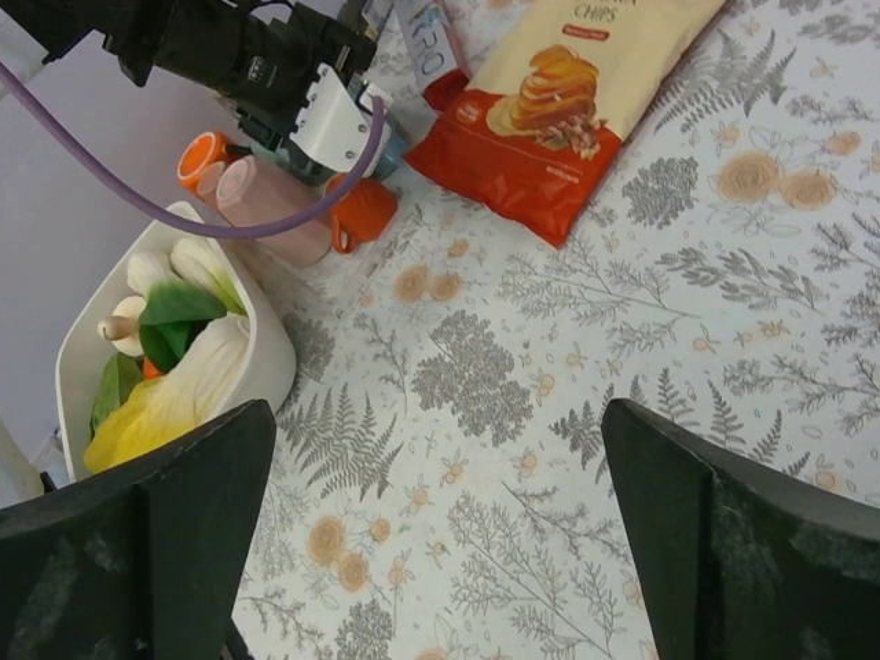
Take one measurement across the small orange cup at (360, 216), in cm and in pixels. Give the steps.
Physical size ≈ 7.9 cm
Opposite edges: (333, 244), (388, 188)
Apparent size = √((388 − 333)² + (244 − 188)²) = 78 px
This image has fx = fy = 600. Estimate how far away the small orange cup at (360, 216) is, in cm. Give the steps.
Depth = focal length × physical size ÷ apparent size = 600 × 7.9 ÷ 78 = 60.8 cm
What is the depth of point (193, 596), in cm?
10.2
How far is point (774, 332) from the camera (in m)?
0.365
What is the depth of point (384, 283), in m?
0.578
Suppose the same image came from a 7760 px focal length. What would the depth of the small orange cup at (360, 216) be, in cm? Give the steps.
Depth = focal length × physical size ÷ apparent size = 7760 × 7.9 ÷ 78 = 785.9 cm
